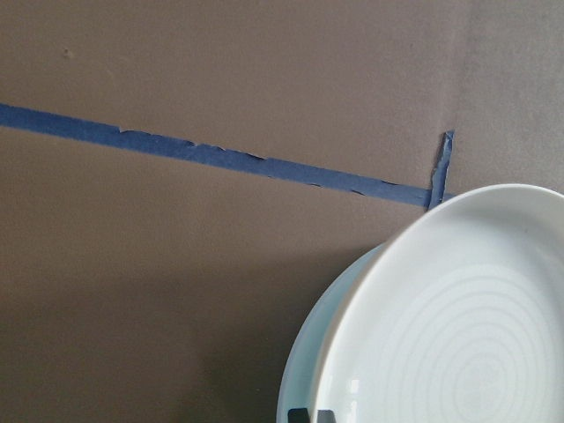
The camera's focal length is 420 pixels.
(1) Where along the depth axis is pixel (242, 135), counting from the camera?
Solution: 201 millimetres
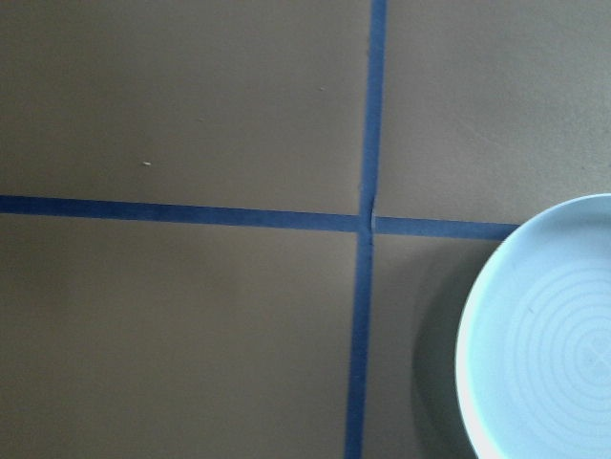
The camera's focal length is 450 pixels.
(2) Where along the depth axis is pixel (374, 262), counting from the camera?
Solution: 263 millimetres
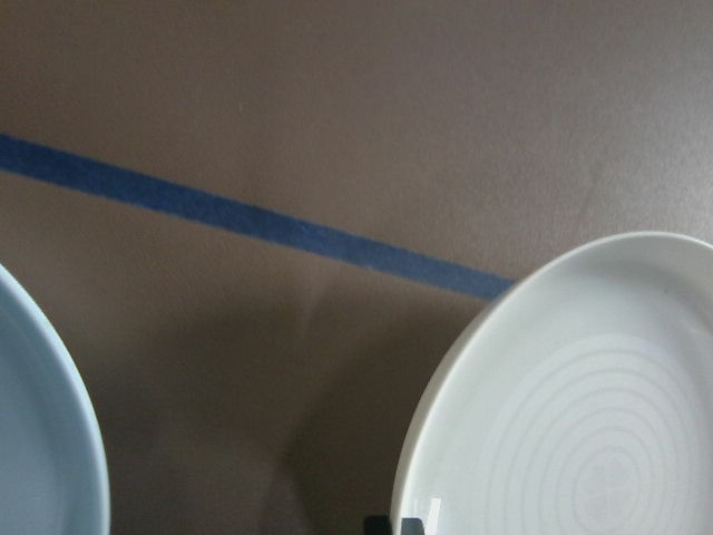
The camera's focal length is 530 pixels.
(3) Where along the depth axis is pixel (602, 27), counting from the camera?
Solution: 232 millimetres
